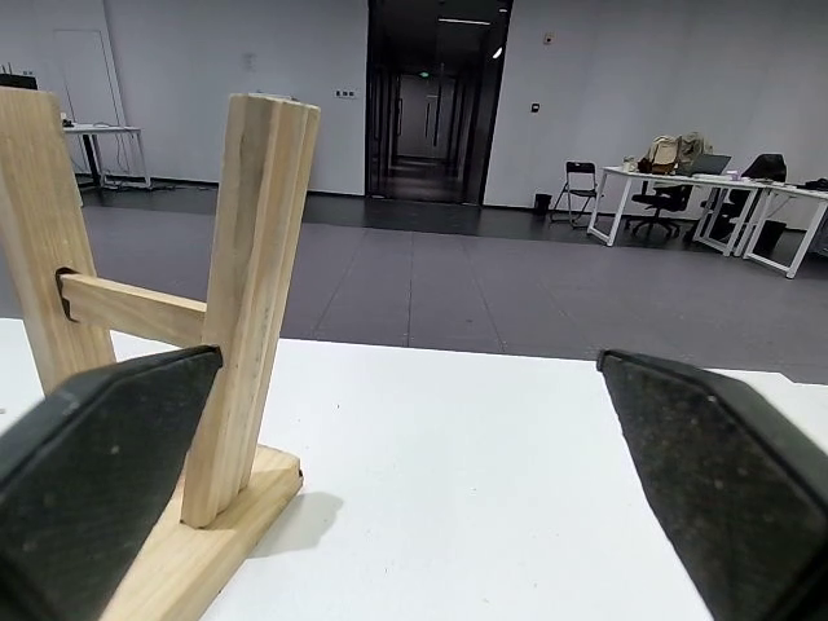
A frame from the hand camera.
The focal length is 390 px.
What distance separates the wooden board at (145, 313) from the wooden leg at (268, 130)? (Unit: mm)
It comes to 121 mm.
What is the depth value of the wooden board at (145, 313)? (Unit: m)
I'd say 0.214 m.
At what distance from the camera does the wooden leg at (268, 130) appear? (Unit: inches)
Roughly 6.7 in.
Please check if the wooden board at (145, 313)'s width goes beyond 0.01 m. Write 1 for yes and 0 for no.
1
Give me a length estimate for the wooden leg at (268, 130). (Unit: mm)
220 mm, roughly.
